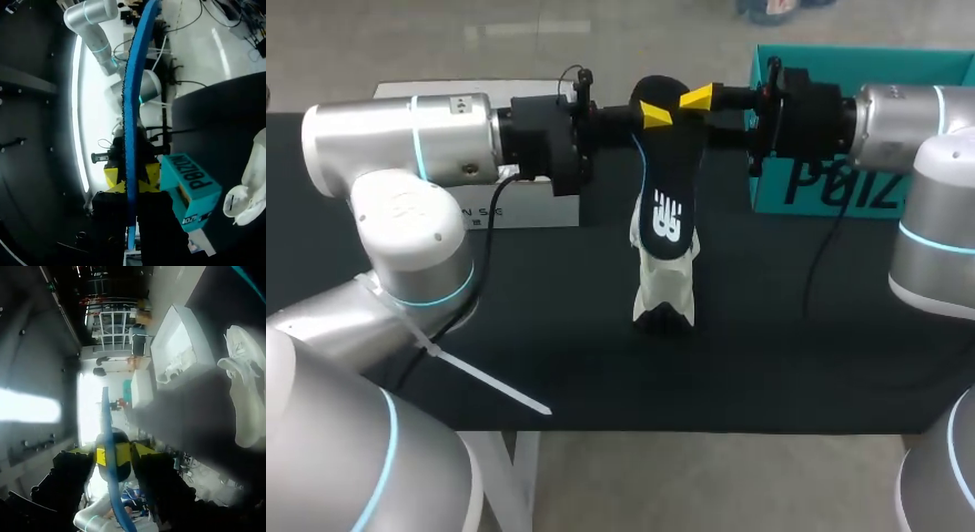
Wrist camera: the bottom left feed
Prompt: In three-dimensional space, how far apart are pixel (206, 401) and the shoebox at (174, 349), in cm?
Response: approx 33.5 cm

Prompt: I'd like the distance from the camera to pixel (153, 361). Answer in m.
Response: It's roughly 0.691 m from the lens.

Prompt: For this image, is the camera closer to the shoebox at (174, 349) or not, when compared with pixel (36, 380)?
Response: yes

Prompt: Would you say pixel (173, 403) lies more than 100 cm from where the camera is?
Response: no

